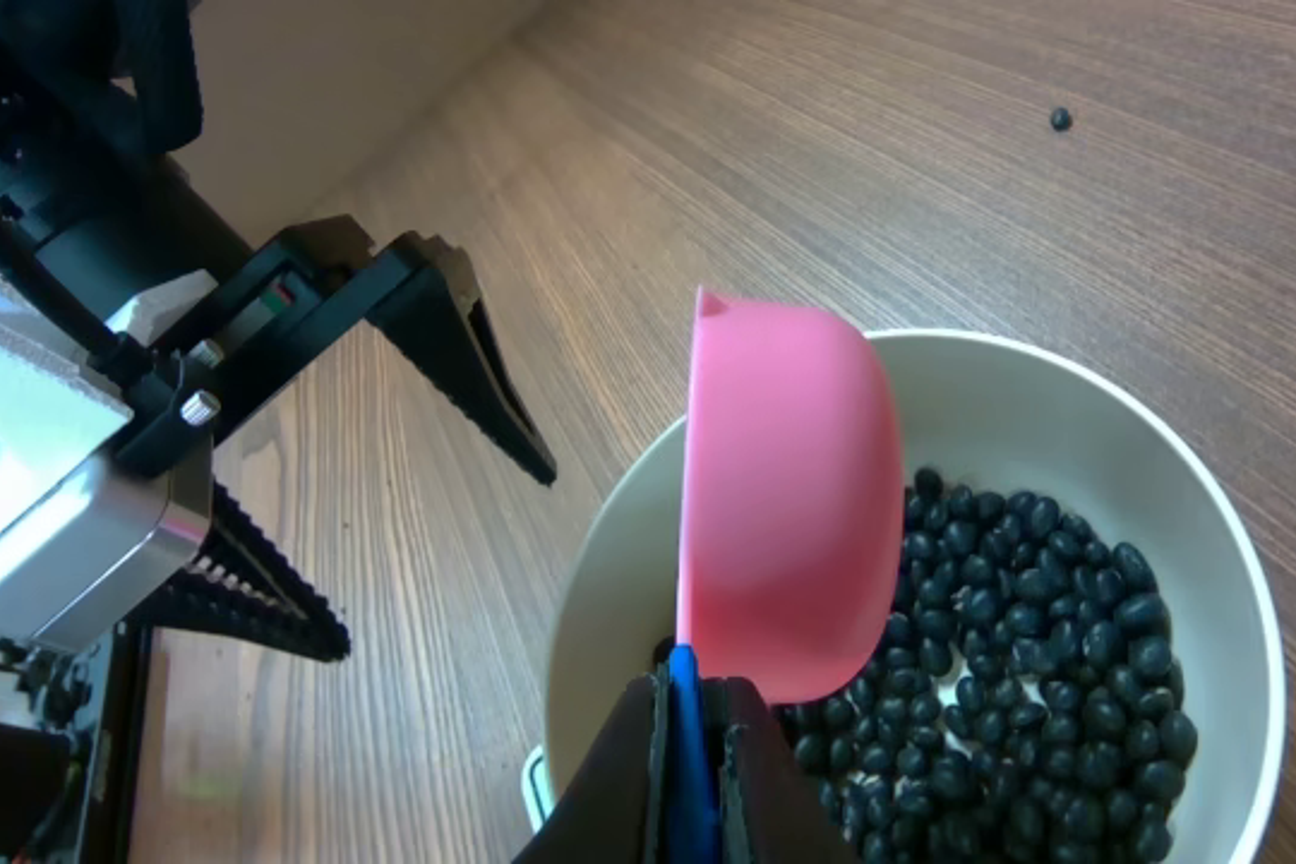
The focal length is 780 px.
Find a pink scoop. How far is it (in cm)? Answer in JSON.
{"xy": [790, 476], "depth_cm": 12.2}
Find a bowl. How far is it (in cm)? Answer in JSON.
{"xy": [1021, 421], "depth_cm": 20.4}
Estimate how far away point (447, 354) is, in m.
0.210
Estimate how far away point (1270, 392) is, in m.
0.255
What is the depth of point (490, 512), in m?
0.417
